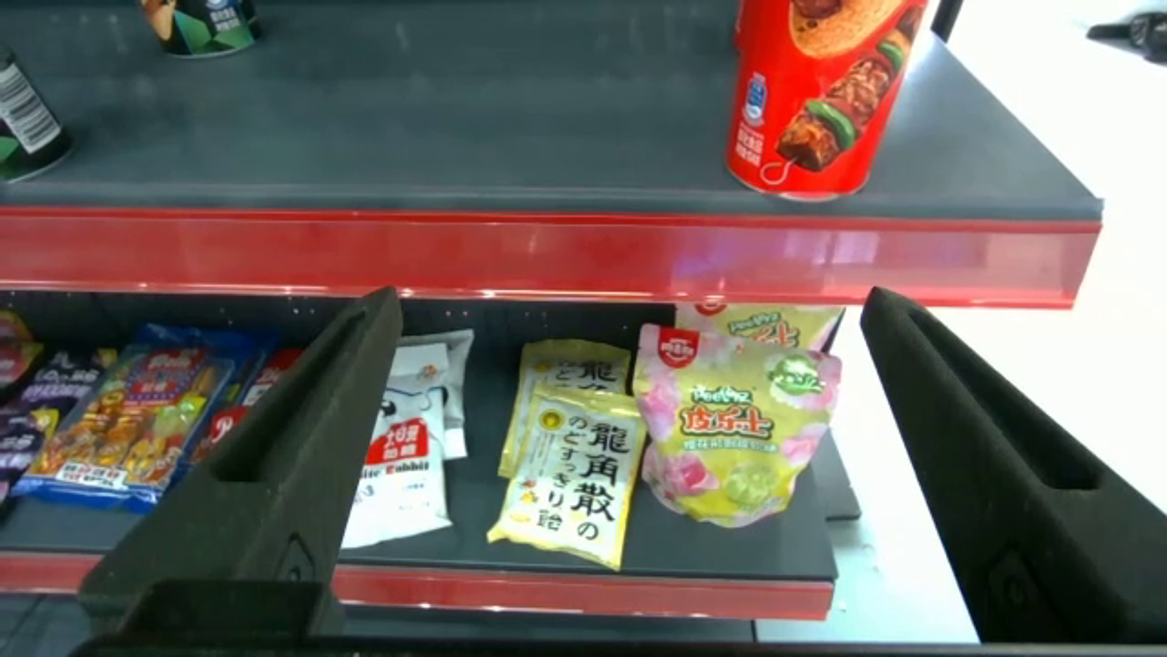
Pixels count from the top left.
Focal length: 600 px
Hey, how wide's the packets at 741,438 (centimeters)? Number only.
16.3
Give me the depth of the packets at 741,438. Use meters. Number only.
0.545
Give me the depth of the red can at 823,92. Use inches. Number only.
9.0
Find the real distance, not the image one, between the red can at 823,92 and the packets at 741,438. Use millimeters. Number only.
373
